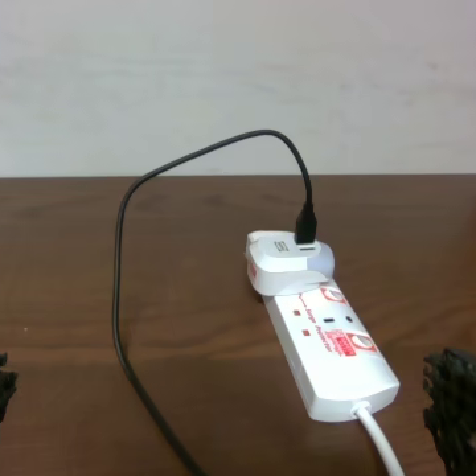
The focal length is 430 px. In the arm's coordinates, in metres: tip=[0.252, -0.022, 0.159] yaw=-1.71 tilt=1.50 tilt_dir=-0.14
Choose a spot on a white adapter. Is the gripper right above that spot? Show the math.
White adapter: at (282, 262)
Spot straight below the gripper: below the picture
Gap right in the picture ≈ 0.058 m
Gap up in the picture ≈ 0.225 m
Picture right, in the arm's axes = (cos(yaw), sin(yaw)) = (cos(-1.71), sin(-1.71)) = (-0.139, -0.990)
Picture up, in the arm's axes = (-sin(yaw), cos(yaw)) = (0.990, -0.139)
Move = gap right × picture right + gap up × picture up = 0.058 × (-0.139, -0.990) + 0.225 × (0.990, -0.139) = (0.215, -0.089) m
Goal = tip + move = (0.252, -0.022) + (0.215, -0.089) = (0.467, -0.111) m
Length of the move = √(0.215² + (-0.089)²) = 0.233 m
Lined up (within 0.02 m)? 0.233 ≥ 0.02, so no
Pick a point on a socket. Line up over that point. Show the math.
Socket: at (332, 345)
Spot straight below the gripper: below the picture
Gap right in the picture ≈ 0.087 m
Gap up in the picture ≈ 0.161 m
Picture right, in the arm's axes = (cos(yaw), sin(yaw)) = (cos(-1.71), sin(-1.71)) = (-0.139, -0.990)
Picture up, in the arm's axes = (-sin(yaw), cos(yaw)) = (0.990, -0.139)
Move = gap right × picture right + gap up × picture up = 0.087 × (-0.139, -0.990) + 0.161 × (0.990, -0.139) = (0.147, -0.109) m
Goal = tip + move = (0.252, -0.022) + (0.147, -0.109) = (0.399, -0.131) m
Length of the move = √(0.147² + (-0.109)²) = 0.183 m
Lined up to begin with (within 0.02 m)? 0.183 ≥ 0.02, so no
